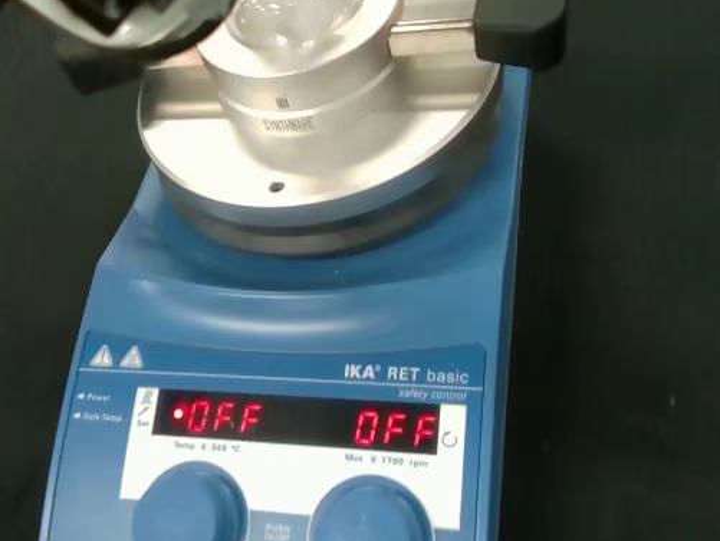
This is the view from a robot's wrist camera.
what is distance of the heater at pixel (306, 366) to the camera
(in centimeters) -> 30.6cm.
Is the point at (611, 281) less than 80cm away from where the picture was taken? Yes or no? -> Yes.
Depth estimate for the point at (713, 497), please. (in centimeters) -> 30.8cm.
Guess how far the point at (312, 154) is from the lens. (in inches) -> 12.3in.
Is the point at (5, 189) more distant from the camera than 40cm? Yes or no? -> Yes.
